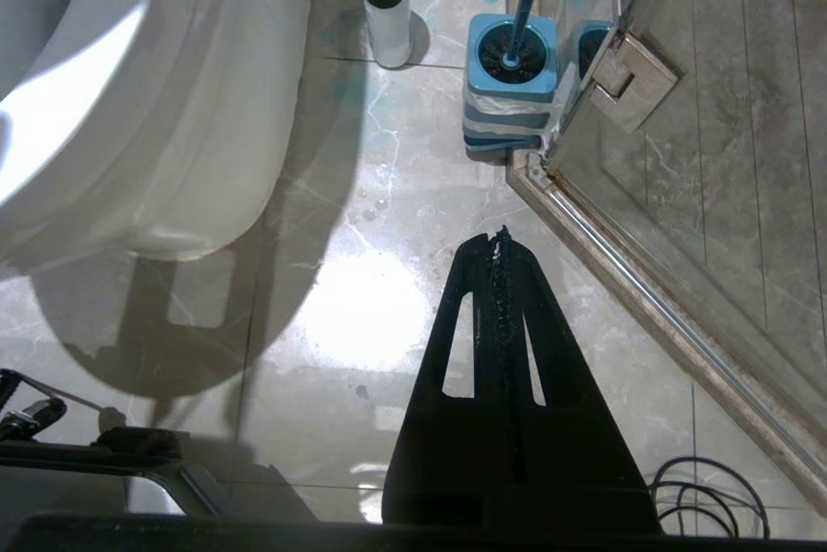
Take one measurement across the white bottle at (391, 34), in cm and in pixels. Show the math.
Actual size ≈ 5.3 cm
Opposite edges: (369, 34), (409, 34)
Apparent size = 409 − 369 = 40 px
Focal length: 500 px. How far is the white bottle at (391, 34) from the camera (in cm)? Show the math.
Depth = focal length × actual size / apparent size = 500 × 5.3 / 40 = 66.2 cm
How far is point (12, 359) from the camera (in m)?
0.629
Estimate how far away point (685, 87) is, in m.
0.397
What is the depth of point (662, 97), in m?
0.421
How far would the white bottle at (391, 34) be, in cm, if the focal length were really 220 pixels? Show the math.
Depth = focal length × actual size / apparent size = 220 × 5.3 / 40 = 29.1 cm
